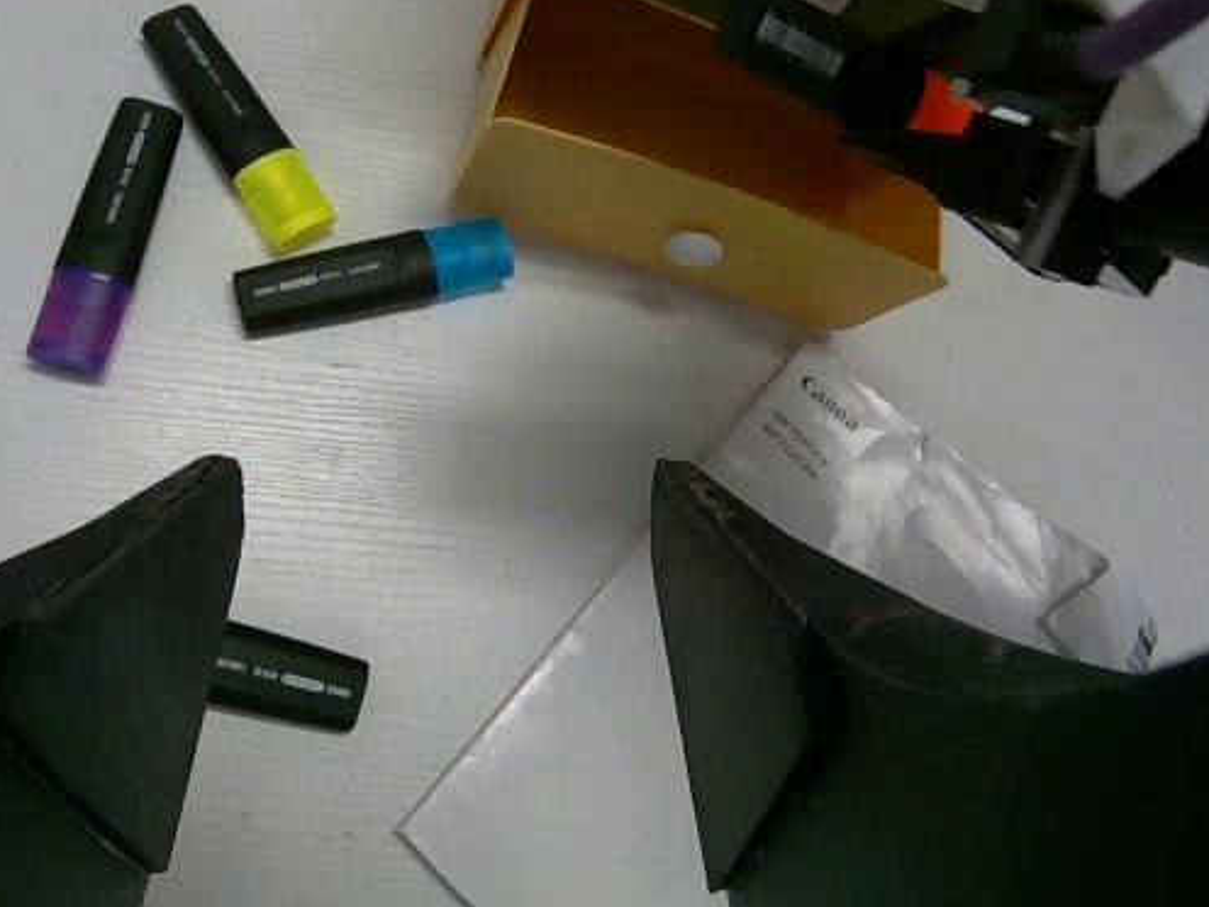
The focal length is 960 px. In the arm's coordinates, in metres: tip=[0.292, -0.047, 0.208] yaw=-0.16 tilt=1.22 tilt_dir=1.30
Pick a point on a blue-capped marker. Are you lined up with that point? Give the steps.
Blue-capped marker: pixel (415, 266)
Going straight down, the gripper lands at: (295, 594)
Gap right in the picture: about 0.033 m
Gap up in the picture: about 0.119 m
Picture right, in the arm's axes = (cos(yaw), sin(yaw)) = (cos(-0.16), sin(-0.16)) = (0.987, -0.159)
Picture up, in the arm's axes = (-sin(yaw), cos(yaw)) = (0.159, 0.987)
Move = gap right * picture right + gap up * picture up = 0.033 * (0.987, -0.159) + 0.119 * (0.159, 0.987) = (0.051, 0.112) m
Goal = tip + move = (0.292, -0.047) + (0.051, 0.112) = (0.343, 0.065) m
Length of the move = sqrt(0.051^2 + 0.112^2) = 0.123 m
Lined up (within 0.02 m)? 0.123 >= 0.02, so no
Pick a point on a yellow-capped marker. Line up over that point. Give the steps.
Yellow-capped marker: pixel (291, 210)
Going straight down, the gripper lands at: (295, 594)
Gap right in the picture: about -0.014 m
Gap up in the picture: about 0.136 m
Picture right, in the arm's axes = (cos(yaw), sin(yaw)) = (cos(-0.16), sin(-0.16)) = (0.987, -0.159)
Picture up, in the arm's axes = (-sin(yaw), cos(yaw)) = (0.159, 0.987)
Move = gap right * picture right + gap up * picture up = -0.014 * (0.987, -0.159) + 0.136 * (0.159, 0.987) = (0.008, 0.136) m
Goal = tip + move = (0.292, -0.047) + (0.008, 0.136) = (0.300, 0.089) m
Length of the move = sqrt(0.008^2 + 0.136^2) = 0.136 m
Lined up before moving (within 0.02 m)? 0.136 >= 0.02, so no
